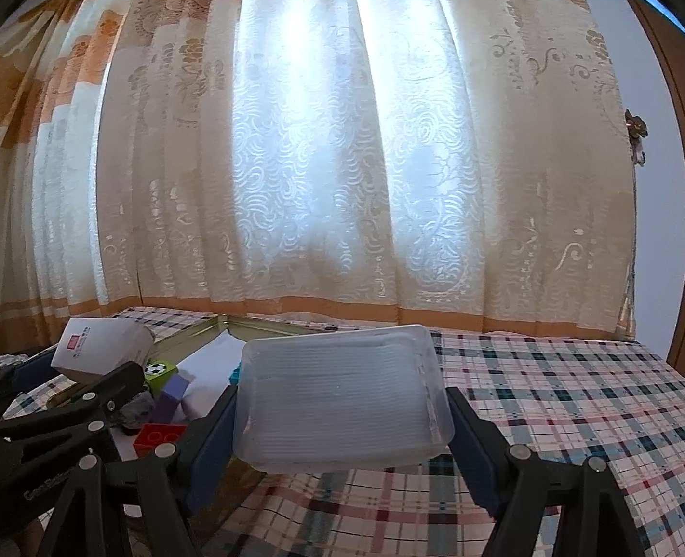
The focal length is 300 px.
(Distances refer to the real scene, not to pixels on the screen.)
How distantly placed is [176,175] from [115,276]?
1.013 ft

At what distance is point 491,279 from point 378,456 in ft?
1.43

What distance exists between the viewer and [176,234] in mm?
546

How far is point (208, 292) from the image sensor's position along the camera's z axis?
1.852 feet

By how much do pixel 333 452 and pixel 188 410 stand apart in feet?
0.67

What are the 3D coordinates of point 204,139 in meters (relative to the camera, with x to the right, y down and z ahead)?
(-0.252, -0.266, 0.466)

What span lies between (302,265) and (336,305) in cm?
9.4

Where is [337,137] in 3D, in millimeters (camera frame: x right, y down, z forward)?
(-7, -227, 438)

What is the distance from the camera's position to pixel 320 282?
528mm

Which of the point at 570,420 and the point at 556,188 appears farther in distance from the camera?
the point at 556,188

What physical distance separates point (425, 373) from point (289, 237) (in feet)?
1.49

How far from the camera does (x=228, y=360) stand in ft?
1.16

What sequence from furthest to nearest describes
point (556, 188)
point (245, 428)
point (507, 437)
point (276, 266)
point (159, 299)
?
point (159, 299)
point (276, 266)
point (556, 188)
point (507, 437)
point (245, 428)

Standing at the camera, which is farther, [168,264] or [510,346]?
[168,264]

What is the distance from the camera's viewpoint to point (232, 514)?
14.4 centimetres

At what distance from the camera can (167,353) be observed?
0.31 m

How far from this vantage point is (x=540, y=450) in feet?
0.61

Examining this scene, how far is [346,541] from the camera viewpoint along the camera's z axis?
129mm

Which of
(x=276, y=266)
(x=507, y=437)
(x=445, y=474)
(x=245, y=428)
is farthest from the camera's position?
(x=276, y=266)

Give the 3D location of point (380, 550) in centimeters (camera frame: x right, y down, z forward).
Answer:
(2.4, 16.2, 12.2)

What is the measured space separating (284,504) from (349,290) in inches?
14.82

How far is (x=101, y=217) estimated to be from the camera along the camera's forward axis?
534 millimetres

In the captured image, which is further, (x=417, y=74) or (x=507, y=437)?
(x=417, y=74)
